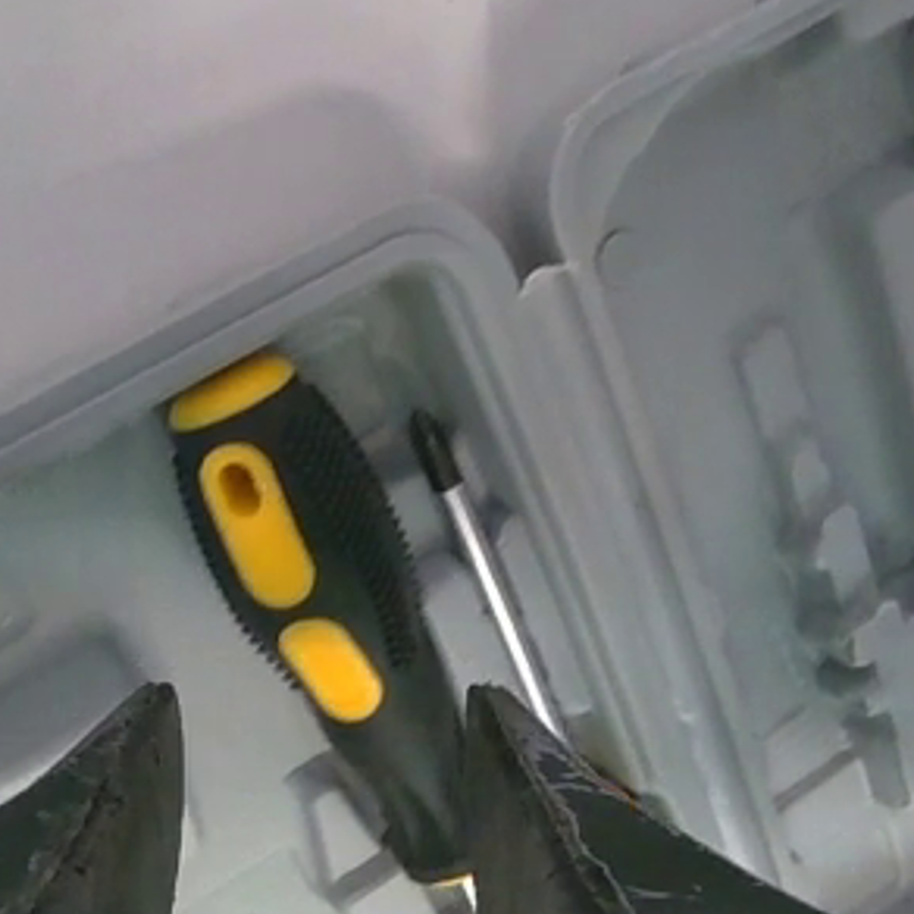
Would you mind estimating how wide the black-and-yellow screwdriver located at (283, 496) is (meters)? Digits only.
0.022
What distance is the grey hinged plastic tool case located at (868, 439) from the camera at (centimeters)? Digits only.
21.6
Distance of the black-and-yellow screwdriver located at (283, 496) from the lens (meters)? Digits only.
0.156
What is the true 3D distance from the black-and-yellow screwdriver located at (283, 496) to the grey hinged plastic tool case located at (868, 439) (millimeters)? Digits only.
119
